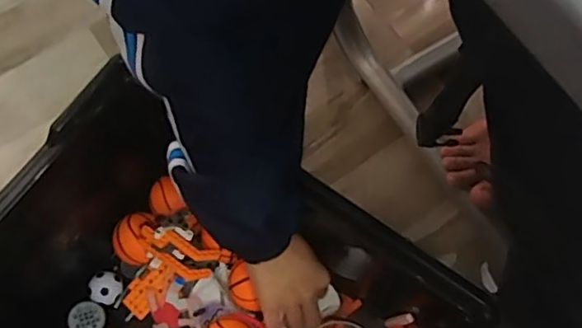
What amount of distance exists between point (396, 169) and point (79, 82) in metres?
0.45

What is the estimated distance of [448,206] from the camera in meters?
0.73

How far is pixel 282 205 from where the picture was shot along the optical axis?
501 millimetres

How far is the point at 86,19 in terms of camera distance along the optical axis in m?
0.86

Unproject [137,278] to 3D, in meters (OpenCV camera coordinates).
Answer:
(-0.182, 0.136, 0.703)

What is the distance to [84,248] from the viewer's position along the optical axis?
73.0 centimetres

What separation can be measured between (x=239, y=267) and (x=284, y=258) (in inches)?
3.23

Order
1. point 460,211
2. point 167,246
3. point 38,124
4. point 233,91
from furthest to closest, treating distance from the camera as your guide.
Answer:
point 38,124
point 460,211
point 167,246
point 233,91

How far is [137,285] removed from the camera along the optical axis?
2.301 feet

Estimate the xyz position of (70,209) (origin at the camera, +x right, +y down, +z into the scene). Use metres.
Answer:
(-0.248, 0.051, 0.668)

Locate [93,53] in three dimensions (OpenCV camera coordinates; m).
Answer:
(-0.276, -0.155, 0.829)

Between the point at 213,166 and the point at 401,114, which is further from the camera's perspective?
the point at 401,114

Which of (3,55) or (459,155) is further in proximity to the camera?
(3,55)

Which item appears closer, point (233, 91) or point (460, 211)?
point (233, 91)

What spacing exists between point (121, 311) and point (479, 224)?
1.446 feet

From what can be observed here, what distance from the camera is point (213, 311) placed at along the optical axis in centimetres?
68.1

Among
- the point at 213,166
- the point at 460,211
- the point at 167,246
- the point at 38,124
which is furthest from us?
the point at 38,124

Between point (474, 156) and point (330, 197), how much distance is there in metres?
0.27

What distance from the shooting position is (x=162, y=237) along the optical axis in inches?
25.41

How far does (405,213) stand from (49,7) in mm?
602

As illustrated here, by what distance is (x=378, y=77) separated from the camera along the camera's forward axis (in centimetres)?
76.6

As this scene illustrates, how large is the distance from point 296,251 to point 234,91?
265mm

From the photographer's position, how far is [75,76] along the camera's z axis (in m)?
0.83
